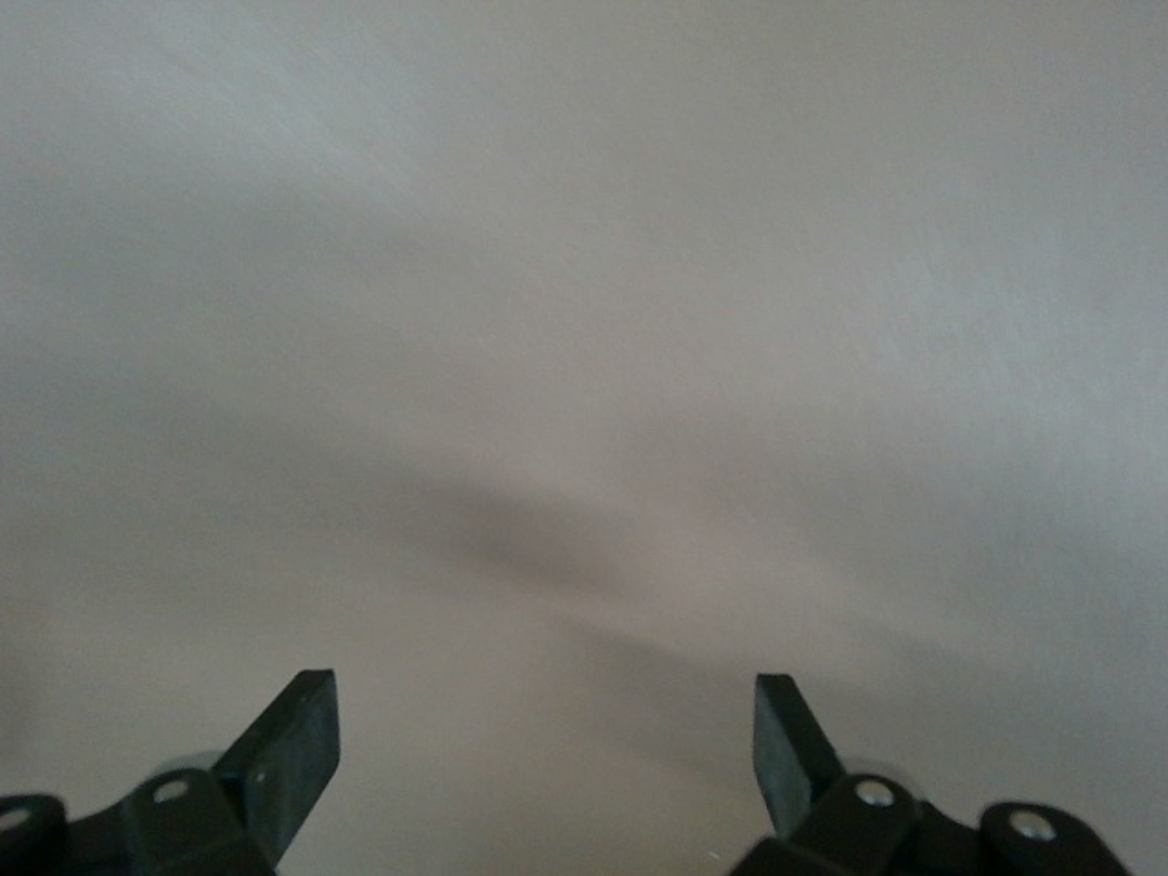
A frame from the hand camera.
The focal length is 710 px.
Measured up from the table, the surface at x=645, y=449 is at 0.0 cm.
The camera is 21.2 cm above the table.
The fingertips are 6.6 cm off the table.
